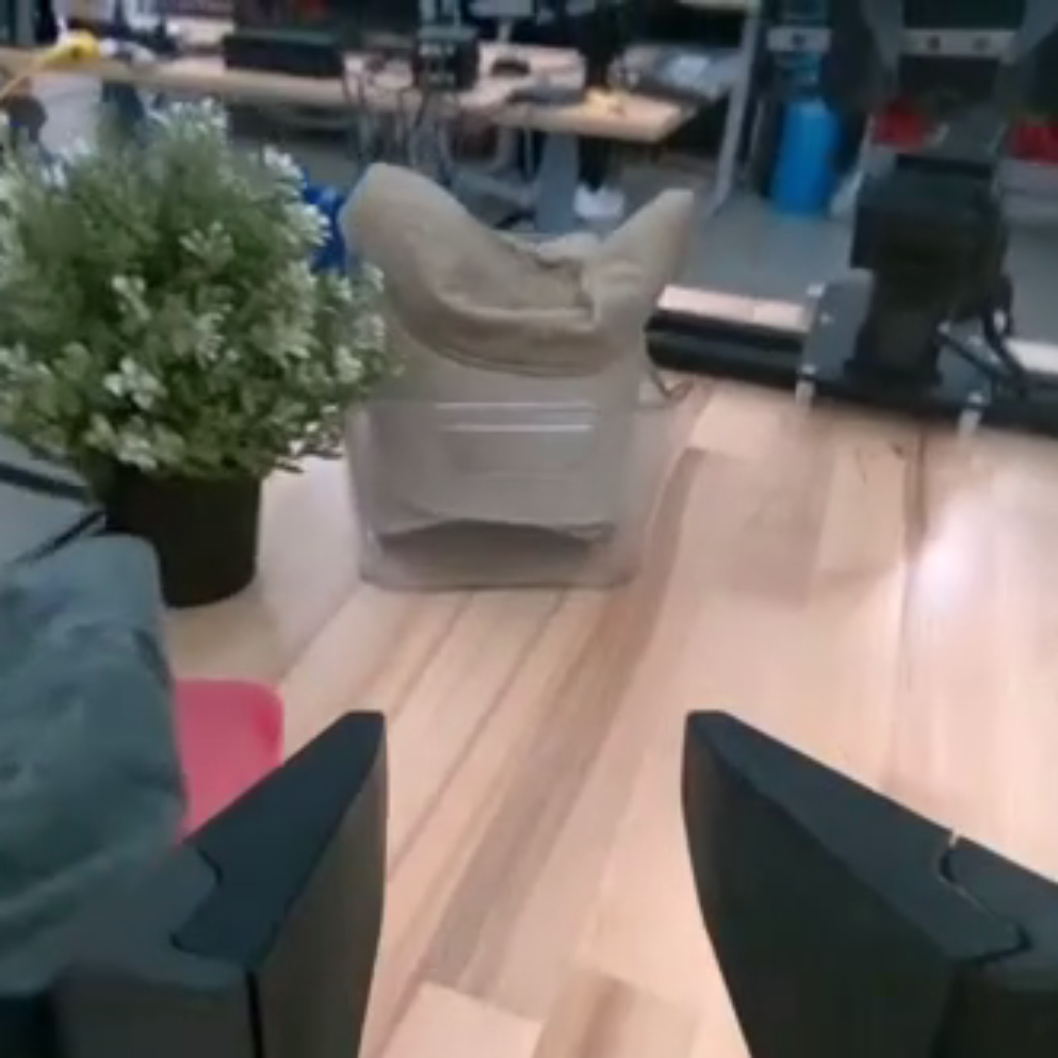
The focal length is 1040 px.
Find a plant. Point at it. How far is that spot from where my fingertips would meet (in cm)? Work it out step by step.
Where the fingertips would meet: at (542, 767), depth ≈ 11.0 cm
Plant: at (135, 321), depth ≈ 39.3 cm
Ahead = object depth − fingertip depth = 39.3 − 11.0 = 28.3 cm
Right of the fingertips ≈ -12.8 cm
Down from the fingertips ≈ -12.0 cm
Distance = √(ahead² + right² + down²) = √(28.3² + (-12.8)² + (-12.0)²) = 33.3 cm
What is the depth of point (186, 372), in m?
0.404
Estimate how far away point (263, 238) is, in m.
0.416
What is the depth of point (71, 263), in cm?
39.4
